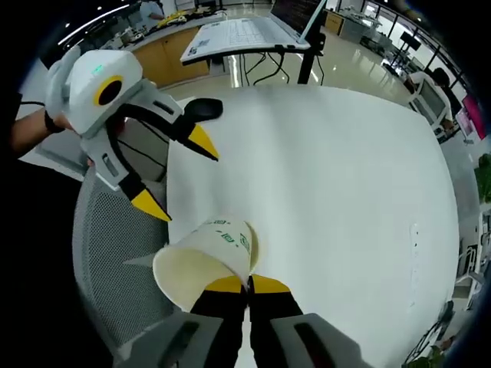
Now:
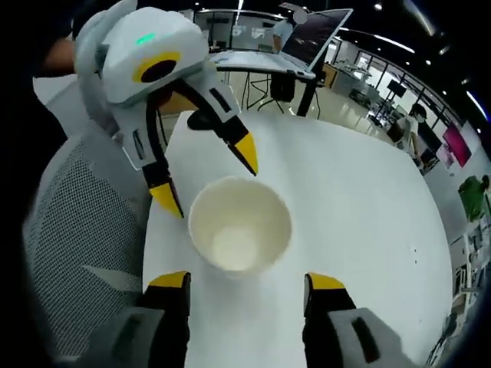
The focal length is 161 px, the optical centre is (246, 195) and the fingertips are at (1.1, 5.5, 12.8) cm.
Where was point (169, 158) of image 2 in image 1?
[169, 157]
